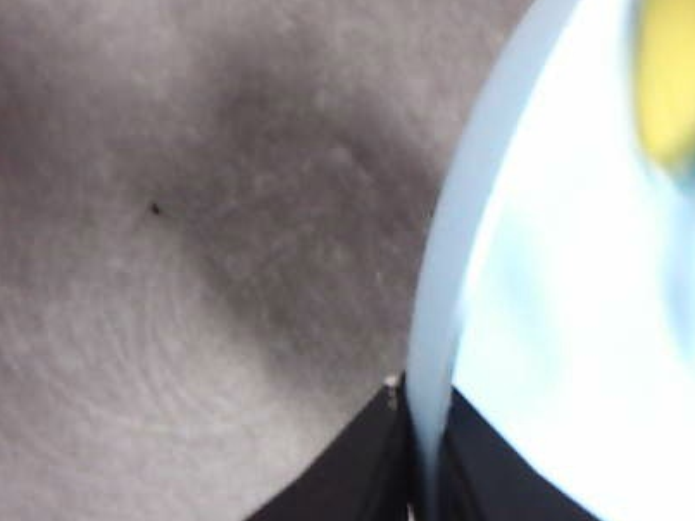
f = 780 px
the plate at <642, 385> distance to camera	17.4 cm
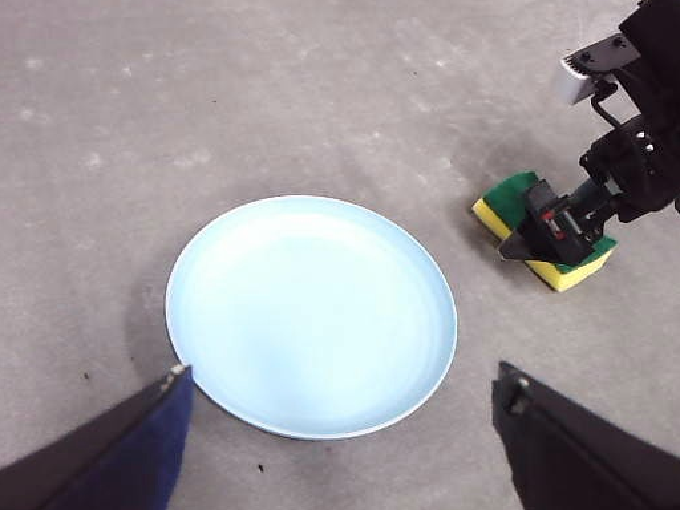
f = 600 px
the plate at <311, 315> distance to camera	43.0 cm
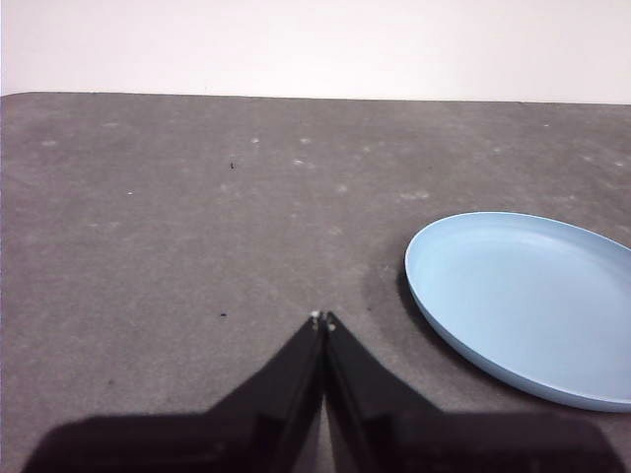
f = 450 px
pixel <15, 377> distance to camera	24.8 cm
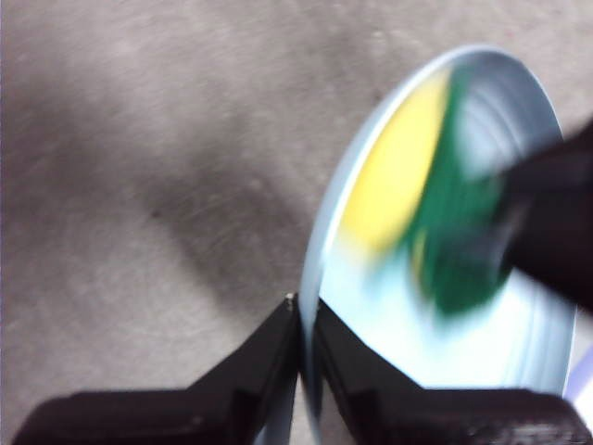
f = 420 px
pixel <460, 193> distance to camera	17.3 cm
